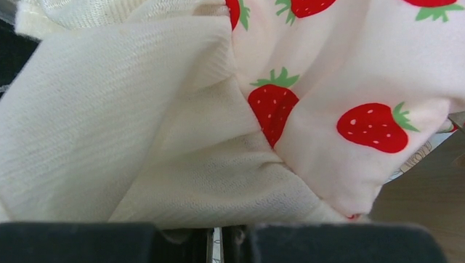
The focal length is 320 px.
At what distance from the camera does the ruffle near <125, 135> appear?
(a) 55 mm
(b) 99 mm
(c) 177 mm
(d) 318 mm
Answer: (a)
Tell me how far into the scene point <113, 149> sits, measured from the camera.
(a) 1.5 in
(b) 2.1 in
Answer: (b)
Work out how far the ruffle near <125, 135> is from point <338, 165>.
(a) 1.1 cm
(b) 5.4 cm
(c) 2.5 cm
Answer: (b)
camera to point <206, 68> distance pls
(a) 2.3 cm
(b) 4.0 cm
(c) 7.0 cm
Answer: (c)
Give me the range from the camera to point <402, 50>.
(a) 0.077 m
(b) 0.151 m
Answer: (a)
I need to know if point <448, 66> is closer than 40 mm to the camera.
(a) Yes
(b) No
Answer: (b)
